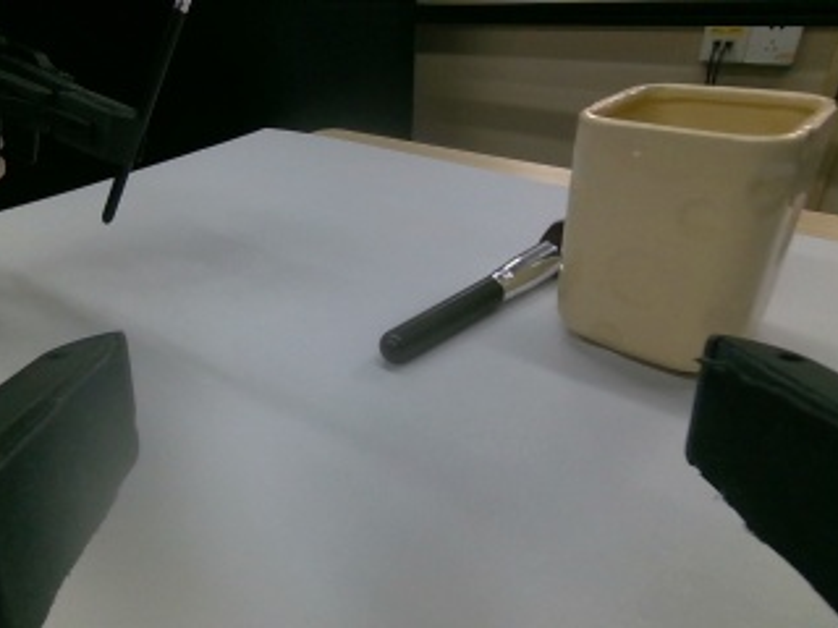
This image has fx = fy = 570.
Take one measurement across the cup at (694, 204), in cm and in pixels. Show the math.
Actual size ≈ 13.3 cm
Edges: (674, 370), (709, 87)
Apparent size = √((709 - 674)² + (370 - 87)²) = 285 px
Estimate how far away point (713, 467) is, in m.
0.08
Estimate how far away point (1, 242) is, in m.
0.46
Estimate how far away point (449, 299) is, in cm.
29.9
